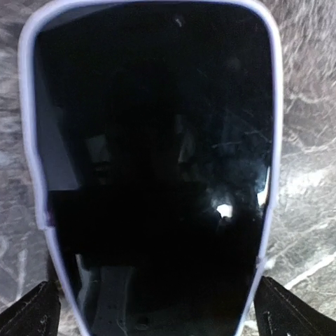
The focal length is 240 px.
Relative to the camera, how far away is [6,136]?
0.233 feet

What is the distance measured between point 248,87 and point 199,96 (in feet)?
0.06

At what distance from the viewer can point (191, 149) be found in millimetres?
76

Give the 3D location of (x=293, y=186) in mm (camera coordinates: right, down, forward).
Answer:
(50, 7, 87)

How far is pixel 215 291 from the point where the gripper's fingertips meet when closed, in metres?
0.03

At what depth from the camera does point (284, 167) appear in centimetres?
8.4

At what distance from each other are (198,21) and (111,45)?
28 millimetres

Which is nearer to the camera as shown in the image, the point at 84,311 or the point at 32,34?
the point at 32,34

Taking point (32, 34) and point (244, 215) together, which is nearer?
point (32, 34)

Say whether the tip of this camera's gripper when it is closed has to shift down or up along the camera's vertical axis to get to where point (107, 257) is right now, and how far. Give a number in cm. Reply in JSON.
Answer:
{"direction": "up", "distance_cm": 2.1}

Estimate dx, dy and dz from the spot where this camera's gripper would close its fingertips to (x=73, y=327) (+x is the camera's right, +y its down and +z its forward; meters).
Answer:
(-0.045, 0.030, 0.008)

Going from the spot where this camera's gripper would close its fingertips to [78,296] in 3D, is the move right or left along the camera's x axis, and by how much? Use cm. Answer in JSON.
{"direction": "left", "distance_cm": 3.3}

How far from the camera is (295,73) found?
0.07m

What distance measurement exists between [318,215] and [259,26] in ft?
0.27

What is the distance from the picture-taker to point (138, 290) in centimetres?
8.9

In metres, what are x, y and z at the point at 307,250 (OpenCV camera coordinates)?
(0.067, 0.039, 0.098)

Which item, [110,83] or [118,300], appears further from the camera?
[118,300]

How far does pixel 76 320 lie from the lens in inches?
3.89

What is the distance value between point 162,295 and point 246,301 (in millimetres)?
43

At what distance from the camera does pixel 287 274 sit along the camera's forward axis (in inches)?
3.98

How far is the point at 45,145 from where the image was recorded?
72 millimetres

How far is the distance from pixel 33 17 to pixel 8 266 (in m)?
0.10

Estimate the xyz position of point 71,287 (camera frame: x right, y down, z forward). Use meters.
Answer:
(-0.039, 0.050, 0.086)

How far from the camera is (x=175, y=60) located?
6.8 centimetres
